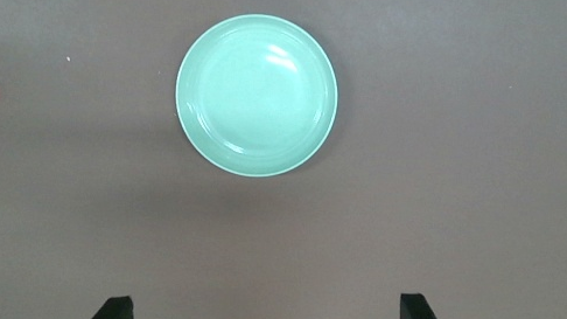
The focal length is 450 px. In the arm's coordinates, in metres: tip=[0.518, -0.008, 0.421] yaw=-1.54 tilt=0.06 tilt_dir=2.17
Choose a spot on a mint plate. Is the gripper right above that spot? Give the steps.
Mint plate: at (257, 95)
Spot straight below the gripper: (300, 137)
Gap right in the picture ≈ -0.054 m
Gap up in the picture ≈ 0.055 m
Picture right, in the arm's axes = (cos(yaw), sin(yaw)) = (cos(-1.54), sin(-1.54)) = (0.031, -1.000)
Picture up, in the arm's axes = (-sin(yaw), cos(yaw)) = (1.000, 0.031)
Move = gap right × picture right + gap up × picture up = -0.054 × (0.031, -1.000) + 0.055 × (1.000, 0.031) = (0.053, 0.056) m
Goal = tip + move = (0.518, -0.008) + (0.053, 0.056) = (0.571, 0.048) m
Distance to move = √(0.053² + 0.056²) = 0.077 m
Lined up (within 0.02 m)? 0.077 ≥ 0.02, so no
